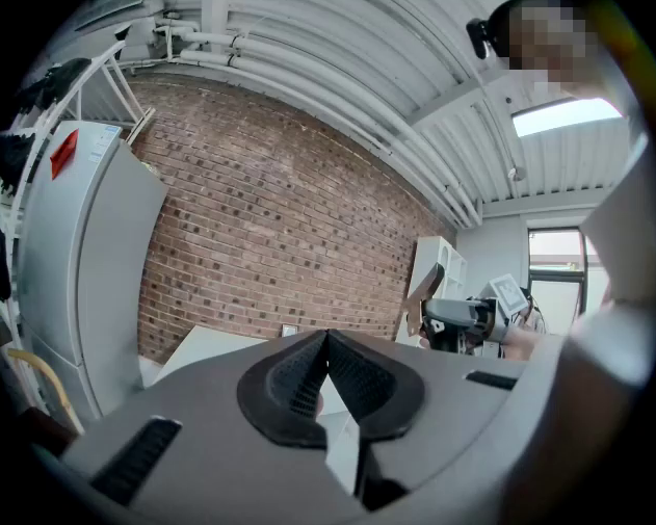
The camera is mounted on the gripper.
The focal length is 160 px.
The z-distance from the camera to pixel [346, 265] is 49.6 in.
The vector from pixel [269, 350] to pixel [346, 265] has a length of 47.0 in.
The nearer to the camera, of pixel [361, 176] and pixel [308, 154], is pixel [308, 154].
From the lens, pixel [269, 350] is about 3.1 in away.
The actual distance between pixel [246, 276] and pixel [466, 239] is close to 127.1 in.
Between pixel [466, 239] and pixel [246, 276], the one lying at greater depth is pixel [466, 239].
